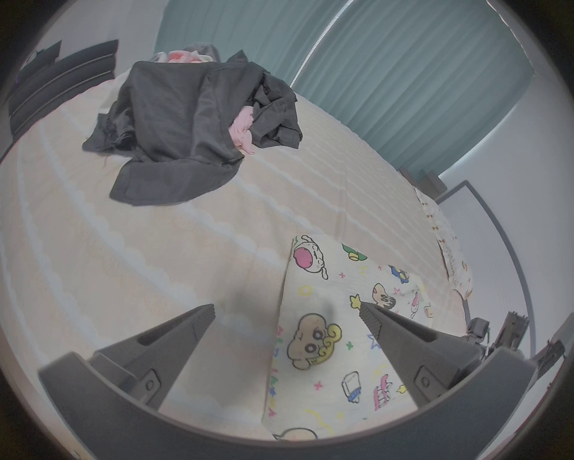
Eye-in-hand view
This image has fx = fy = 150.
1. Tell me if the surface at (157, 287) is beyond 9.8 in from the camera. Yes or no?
No.
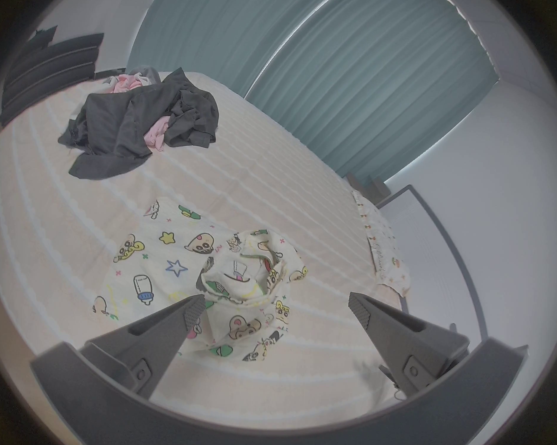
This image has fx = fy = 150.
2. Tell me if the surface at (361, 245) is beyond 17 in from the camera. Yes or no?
Yes.
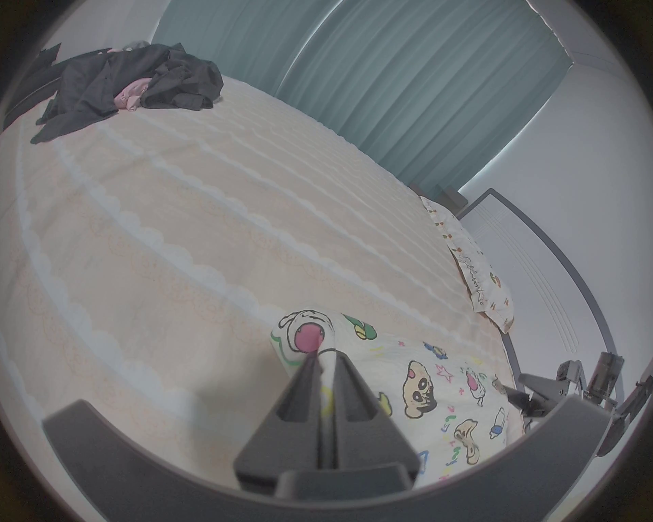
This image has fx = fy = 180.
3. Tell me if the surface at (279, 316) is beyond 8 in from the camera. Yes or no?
No.
